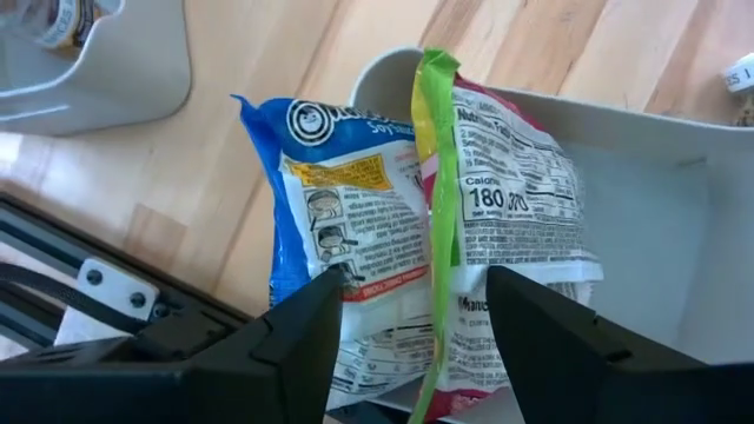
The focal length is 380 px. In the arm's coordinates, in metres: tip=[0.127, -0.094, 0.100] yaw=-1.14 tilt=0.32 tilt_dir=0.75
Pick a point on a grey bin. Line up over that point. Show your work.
Grey bin: pixel (660, 177)
Where the gripper would land: (416, 275)
Gap right in the image: about 0.134 m
Gap up in the image: about 0.035 m
Image right, in the arm's axes = (cos(yaw), sin(yaw)) = (cos(-1.14), sin(-1.14)) = (0.418, -0.909)
Image up, in the arm's axes = (-sin(yaw), cos(yaw)) = (0.909, 0.418)
Move = gap right * image right + gap up * image up = 0.134 * (0.418, -0.909) + 0.035 * (0.909, 0.418) = (0.088, -0.107) m
Target = tip + move = (0.127, -0.094) + (0.088, -0.107) = (0.215, -0.201) m
Length of the move = sqrt(0.088^2 + (-0.107)^2) = 0.139 m
Already lined up (within 0.02 m)? 0.139 >= 0.02, so no
